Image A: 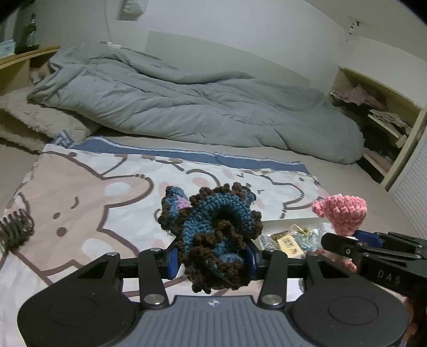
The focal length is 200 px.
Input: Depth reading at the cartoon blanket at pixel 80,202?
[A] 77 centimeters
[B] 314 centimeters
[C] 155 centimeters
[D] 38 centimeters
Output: D
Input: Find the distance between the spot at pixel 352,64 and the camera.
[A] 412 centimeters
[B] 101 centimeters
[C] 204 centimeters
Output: B
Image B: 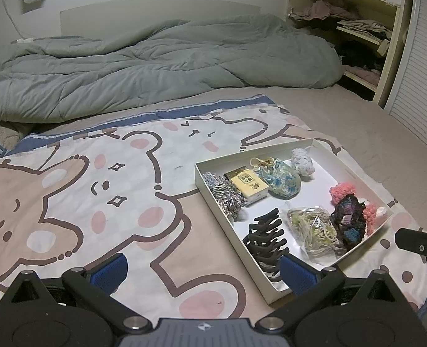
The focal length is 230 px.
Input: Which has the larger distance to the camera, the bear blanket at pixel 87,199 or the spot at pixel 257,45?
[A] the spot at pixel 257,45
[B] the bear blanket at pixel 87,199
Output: A
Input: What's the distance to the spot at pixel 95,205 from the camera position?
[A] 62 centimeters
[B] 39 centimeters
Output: B
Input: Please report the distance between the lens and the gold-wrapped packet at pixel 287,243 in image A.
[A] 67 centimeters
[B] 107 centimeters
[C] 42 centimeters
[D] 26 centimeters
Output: C
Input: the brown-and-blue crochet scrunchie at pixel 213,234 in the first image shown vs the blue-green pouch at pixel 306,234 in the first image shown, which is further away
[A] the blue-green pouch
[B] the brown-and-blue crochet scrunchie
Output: A
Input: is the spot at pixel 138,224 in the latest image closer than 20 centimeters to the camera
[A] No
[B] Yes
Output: A
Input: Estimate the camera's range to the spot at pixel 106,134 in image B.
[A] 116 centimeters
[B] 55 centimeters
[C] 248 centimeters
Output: B
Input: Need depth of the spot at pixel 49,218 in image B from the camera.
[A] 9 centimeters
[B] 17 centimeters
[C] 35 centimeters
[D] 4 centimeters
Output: C
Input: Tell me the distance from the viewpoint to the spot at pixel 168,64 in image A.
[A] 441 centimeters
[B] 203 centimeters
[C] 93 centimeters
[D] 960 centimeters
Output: C
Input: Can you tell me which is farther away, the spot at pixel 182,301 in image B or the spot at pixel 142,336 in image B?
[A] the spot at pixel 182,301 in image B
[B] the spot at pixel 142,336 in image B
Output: A
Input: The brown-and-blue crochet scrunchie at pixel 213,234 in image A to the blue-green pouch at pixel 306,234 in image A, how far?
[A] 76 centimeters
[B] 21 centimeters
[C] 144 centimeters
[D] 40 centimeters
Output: D
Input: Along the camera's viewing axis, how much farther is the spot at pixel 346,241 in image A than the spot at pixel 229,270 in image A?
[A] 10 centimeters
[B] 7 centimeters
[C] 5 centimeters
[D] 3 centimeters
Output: D
